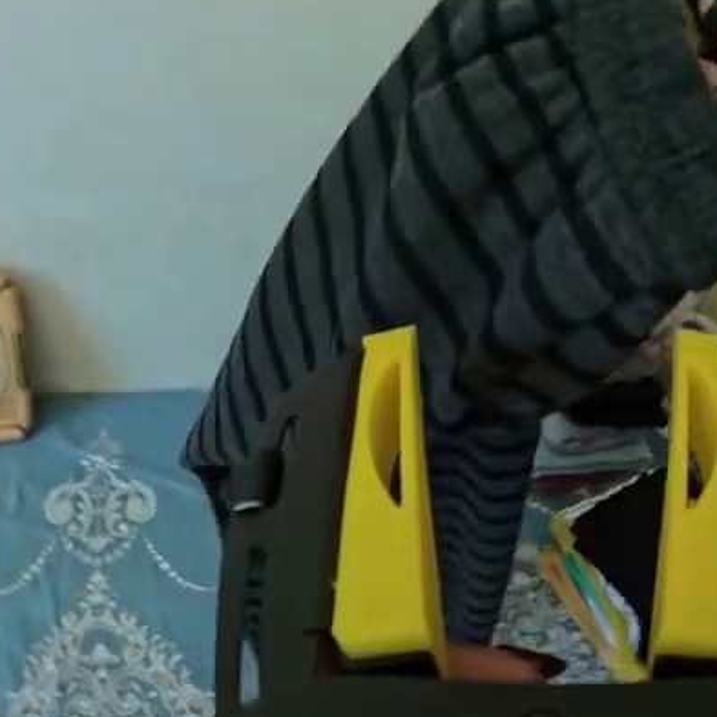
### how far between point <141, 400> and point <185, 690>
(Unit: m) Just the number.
0.675

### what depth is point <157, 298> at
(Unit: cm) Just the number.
111.3

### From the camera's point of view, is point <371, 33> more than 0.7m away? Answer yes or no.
yes

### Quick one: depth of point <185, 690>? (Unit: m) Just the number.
0.705

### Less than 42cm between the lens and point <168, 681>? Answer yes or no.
no

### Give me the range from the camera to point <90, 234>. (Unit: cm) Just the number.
99.8

